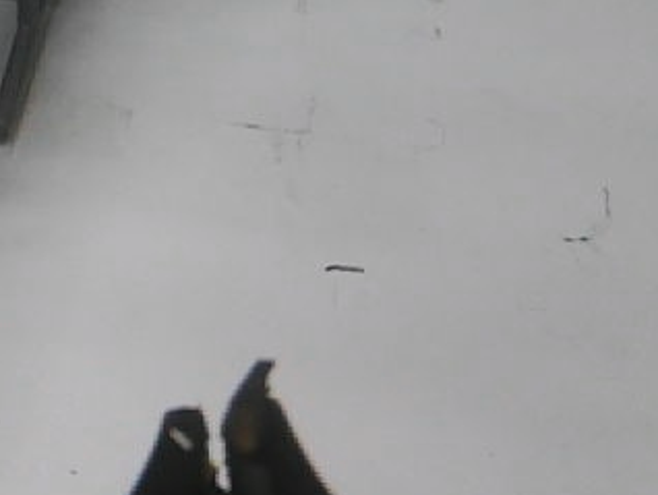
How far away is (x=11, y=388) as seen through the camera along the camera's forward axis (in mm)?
356

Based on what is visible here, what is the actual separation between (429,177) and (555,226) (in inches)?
2.14

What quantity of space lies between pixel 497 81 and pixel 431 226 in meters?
0.094

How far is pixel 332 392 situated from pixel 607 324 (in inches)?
4.38

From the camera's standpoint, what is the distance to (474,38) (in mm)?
494

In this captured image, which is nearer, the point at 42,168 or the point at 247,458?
the point at 247,458

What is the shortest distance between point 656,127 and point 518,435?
17.5cm

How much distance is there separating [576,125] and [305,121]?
0.120 m

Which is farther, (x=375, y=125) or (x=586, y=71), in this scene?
(x=586, y=71)

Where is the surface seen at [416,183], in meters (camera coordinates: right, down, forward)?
(0.037, -0.027, 0.437)

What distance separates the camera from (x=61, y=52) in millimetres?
457

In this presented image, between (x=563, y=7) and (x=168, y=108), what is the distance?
205mm

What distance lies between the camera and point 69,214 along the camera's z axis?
40.4cm

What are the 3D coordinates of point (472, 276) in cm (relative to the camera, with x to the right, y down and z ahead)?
(5.6, 1.1, 41.2)

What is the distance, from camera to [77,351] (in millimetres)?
369

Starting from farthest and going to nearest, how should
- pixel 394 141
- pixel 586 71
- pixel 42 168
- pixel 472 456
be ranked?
pixel 586 71 > pixel 394 141 > pixel 42 168 > pixel 472 456

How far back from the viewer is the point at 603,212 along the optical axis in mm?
440

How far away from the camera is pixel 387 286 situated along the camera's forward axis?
40.4 cm

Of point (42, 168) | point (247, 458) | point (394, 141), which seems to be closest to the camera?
point (247, 458)

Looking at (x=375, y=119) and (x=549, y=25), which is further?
(x=549, y=25)

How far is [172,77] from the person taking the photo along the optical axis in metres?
0.457

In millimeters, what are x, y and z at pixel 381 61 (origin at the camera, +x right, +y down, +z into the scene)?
(24, -87, 479)

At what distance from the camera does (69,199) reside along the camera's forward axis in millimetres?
408
